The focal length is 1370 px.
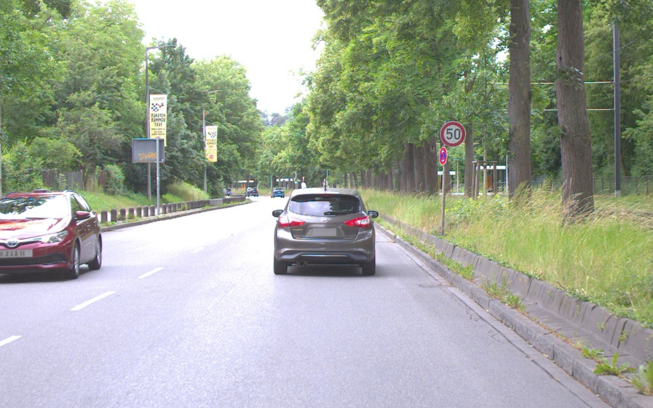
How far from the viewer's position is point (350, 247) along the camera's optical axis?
2256cm

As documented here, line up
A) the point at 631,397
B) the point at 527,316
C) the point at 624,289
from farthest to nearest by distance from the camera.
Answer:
1. the point at 527,316
2. the point at 624,289
3. the point at 631,397

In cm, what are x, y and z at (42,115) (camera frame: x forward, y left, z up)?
(7839, 1621, 500)

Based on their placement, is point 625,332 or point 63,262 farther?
point 63,262

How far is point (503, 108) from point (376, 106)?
1776cm

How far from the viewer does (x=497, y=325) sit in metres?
15.5

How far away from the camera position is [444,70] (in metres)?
52.9

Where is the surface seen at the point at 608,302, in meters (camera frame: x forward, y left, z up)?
(13.47, -2.77, -0.96)

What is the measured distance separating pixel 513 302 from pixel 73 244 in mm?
8708

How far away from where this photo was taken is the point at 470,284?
20947 mm

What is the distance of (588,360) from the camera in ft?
37.1

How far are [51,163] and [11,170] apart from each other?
44.9 feet

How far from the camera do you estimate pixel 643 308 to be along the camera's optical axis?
11.9 meters

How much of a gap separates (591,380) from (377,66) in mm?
47897

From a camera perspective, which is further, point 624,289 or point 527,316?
point 527,316

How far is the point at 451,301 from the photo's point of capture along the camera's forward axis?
18.8m

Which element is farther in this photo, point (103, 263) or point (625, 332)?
point (103, 263)

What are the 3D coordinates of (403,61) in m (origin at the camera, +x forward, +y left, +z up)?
(48.11, -2.70, 4.97)

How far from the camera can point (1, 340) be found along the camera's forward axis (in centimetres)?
1345

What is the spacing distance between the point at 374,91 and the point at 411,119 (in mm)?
6100

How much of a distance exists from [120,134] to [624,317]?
6968cm

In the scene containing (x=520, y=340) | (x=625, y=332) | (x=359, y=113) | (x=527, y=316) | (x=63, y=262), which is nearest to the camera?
(x=625, y=332)

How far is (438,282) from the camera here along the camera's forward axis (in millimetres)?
22401
